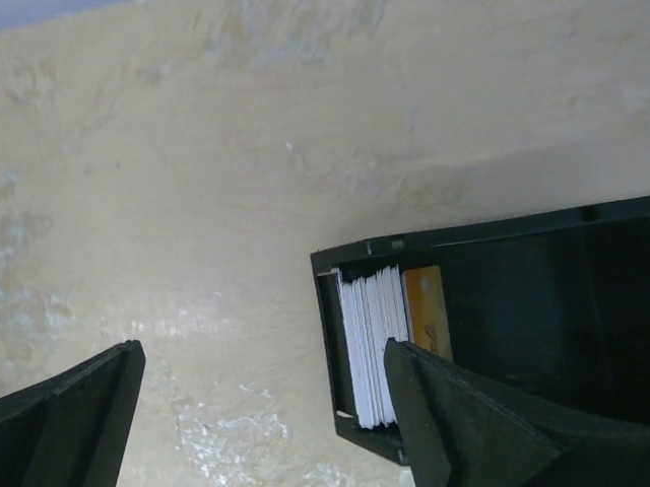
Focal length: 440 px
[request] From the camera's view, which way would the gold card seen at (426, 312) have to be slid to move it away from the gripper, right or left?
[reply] Right.
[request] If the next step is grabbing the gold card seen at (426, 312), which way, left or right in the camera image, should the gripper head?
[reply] Right.
